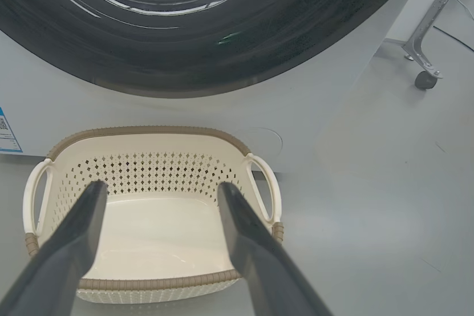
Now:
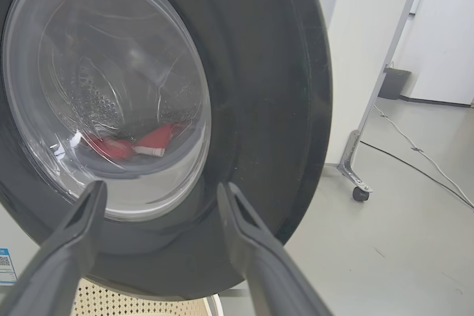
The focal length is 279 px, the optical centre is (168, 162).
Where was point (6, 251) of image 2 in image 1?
[0, 111]
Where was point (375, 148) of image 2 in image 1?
[444, 33]
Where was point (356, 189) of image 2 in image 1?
[423, 73]
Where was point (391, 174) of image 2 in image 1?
[459, 62]
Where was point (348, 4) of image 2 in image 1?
out of view
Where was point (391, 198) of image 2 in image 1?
[457, 89]
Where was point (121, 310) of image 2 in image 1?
[145, 186]
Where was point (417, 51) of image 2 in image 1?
out of view
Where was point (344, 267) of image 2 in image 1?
[400, 158]
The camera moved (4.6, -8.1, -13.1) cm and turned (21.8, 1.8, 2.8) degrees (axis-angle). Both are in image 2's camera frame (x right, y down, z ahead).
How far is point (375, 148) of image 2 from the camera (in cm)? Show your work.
Match in image 1: (444, 33)
Lens distortion: too large to triangulate
Depth ≈ 151.8 cm
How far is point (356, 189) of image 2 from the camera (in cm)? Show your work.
Match in image 1: (423, 73)
Lens distortion: too large to triangulate
Depth ≈ 105.0 cm
